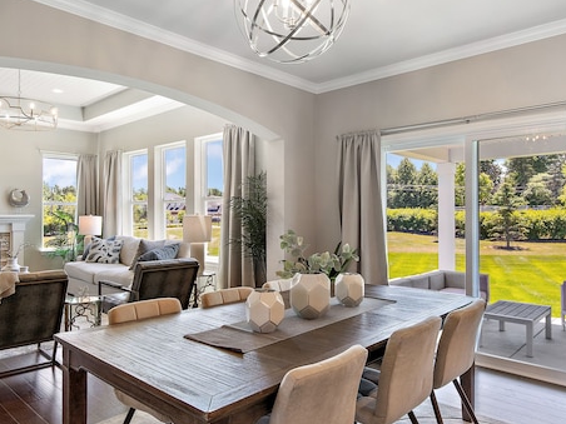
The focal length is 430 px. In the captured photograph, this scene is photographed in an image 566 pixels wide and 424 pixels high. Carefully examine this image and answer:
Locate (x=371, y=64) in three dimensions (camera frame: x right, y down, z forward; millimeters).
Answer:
(873, -1473, 4357)

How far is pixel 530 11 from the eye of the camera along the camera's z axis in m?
3.31

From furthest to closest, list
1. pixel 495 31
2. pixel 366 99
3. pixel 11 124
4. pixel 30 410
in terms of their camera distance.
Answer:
pixel 11 124, pixel 366 99, pixel 495 31, pixel 30 410

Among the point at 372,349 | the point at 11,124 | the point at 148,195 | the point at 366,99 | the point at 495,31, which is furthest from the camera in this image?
the point at 148,195

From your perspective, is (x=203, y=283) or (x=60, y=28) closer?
(x=60, y=28)

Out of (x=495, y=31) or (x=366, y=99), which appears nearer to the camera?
(x=495, y=31)

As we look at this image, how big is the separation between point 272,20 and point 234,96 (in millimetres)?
909

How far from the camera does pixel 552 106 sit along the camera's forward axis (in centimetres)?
354

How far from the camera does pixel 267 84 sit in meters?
4.49

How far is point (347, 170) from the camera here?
4652 millimetres

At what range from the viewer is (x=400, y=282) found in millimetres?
4579

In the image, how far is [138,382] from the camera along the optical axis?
1.44 meters

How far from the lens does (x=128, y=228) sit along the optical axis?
7800mm

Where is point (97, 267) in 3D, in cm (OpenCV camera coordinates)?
(-277, 82, 628)

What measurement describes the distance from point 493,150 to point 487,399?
2.07 metres

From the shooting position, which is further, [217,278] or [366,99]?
[217,278]

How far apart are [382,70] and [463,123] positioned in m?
1.00

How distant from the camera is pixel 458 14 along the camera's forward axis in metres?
3.34

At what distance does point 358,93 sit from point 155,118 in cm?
381

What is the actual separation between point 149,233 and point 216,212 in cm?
162

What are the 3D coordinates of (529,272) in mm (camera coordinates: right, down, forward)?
(2120, 519, 3853)

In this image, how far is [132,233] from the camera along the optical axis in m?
7.76

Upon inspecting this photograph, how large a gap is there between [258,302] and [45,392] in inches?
89.9
